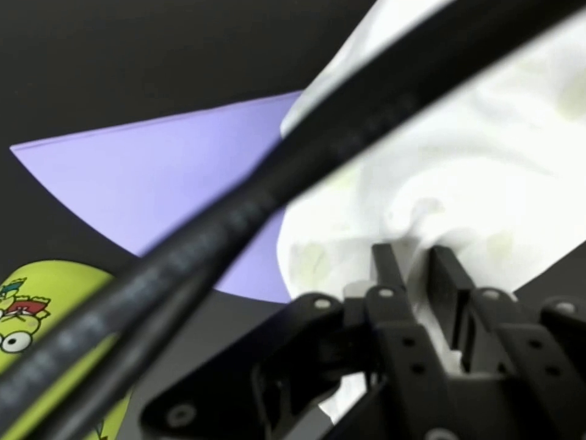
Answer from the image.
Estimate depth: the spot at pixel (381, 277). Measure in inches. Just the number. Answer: 5.5
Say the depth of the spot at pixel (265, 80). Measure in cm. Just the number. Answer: 17.3
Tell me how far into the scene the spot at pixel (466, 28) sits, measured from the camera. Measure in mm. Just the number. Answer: 144
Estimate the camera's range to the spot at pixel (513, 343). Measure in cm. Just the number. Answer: 9.4
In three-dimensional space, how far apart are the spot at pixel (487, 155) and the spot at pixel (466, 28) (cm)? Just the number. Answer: 4.4
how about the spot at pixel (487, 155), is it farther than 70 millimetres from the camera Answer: yes
